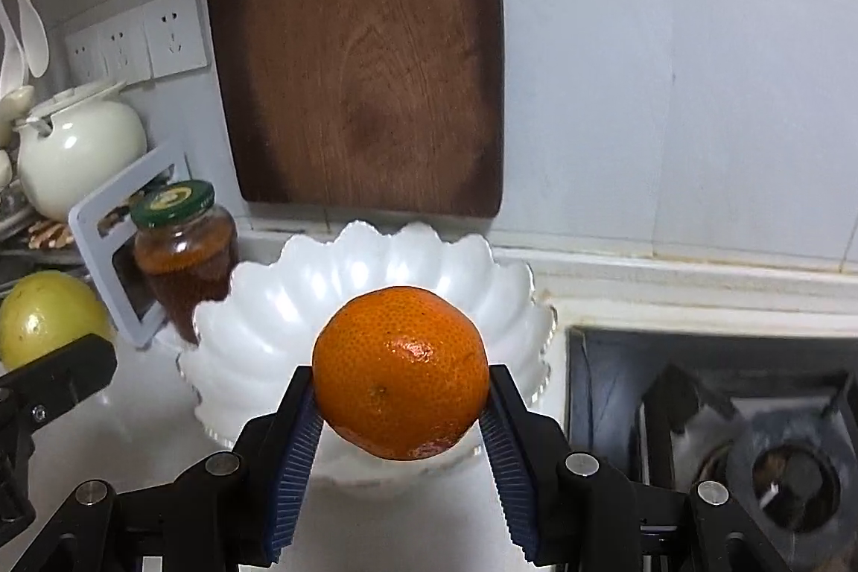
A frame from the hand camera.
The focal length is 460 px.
Question: How wide do my fingers need to spread to hold the orange?
Answer: about 4.2 centimetres

Question: I'd like the distance from the camera to the bowl.
Answer: about 39.1 centimetres

Question: please estimate depth for the lemon at <48, 310>
Answer: about 11.4 centimetres

Question: In this image, which is closer: the orange or the gas stove at <776, 418>?
Answer: the orange

